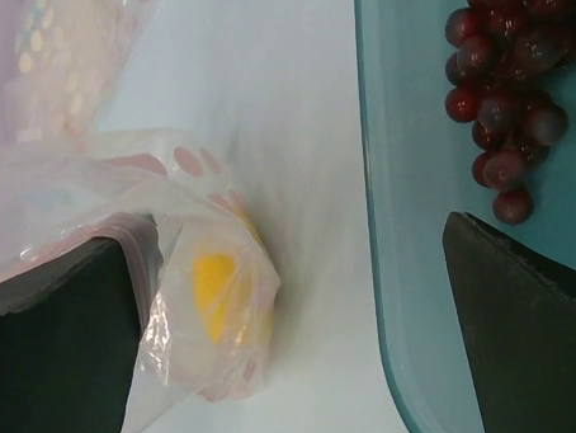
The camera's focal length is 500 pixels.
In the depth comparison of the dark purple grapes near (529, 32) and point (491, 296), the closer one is point (491, 296).
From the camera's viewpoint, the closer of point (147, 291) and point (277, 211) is point (147, 291).
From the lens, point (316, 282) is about 36 centimetres away.
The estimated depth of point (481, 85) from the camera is 25 centimetres.
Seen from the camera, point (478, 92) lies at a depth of 25 centimetres.
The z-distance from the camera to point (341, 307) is 35 centimetres.
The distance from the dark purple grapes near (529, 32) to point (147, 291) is 20 centimetres.
